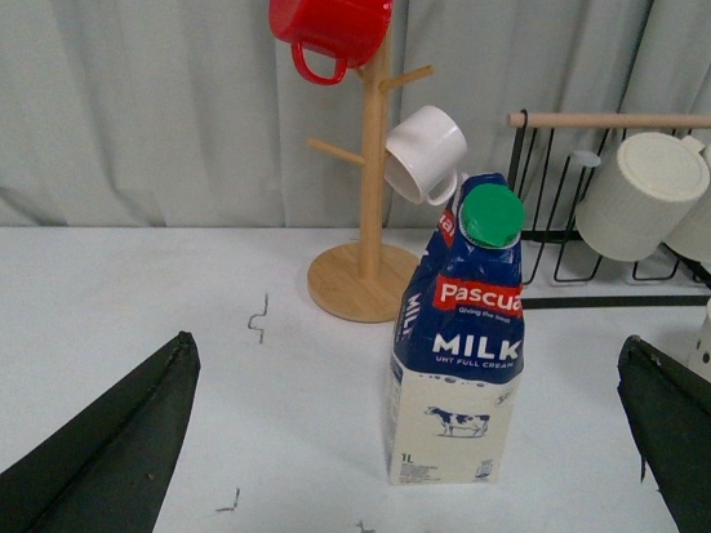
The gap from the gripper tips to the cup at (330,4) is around 30.4 centimeters.
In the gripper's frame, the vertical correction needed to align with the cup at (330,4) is 2.9 centimeters up.
